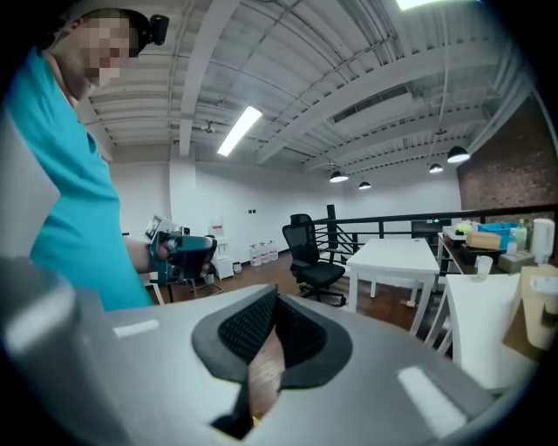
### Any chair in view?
yes

